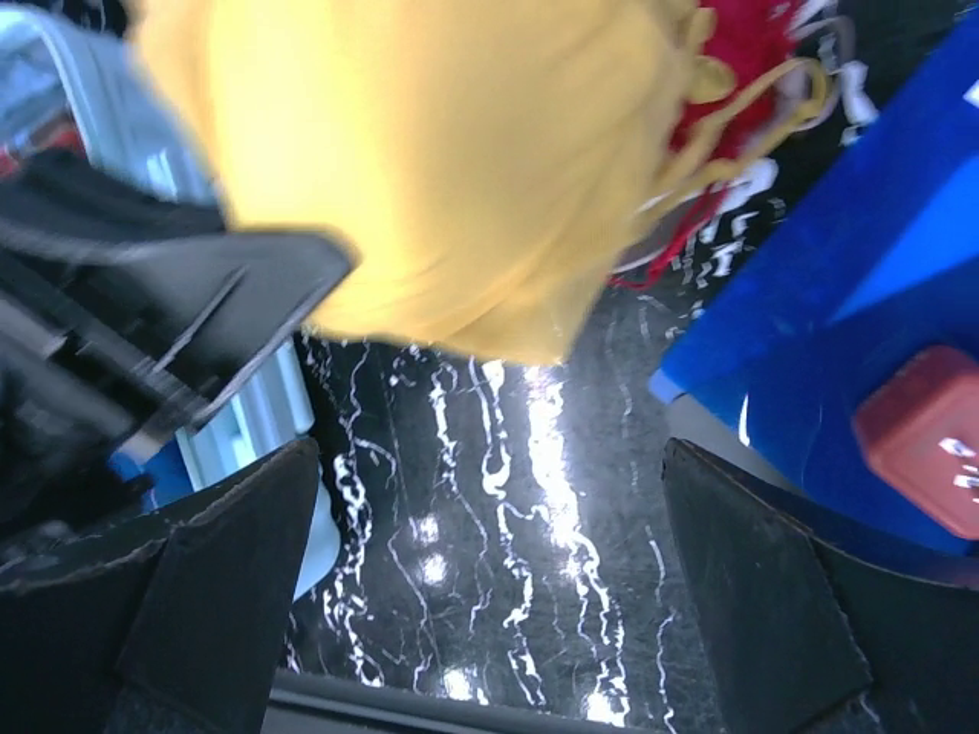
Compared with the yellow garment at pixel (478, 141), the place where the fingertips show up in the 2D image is lower.
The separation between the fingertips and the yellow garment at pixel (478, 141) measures 8.0 cm.
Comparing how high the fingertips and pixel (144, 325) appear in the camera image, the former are lower.
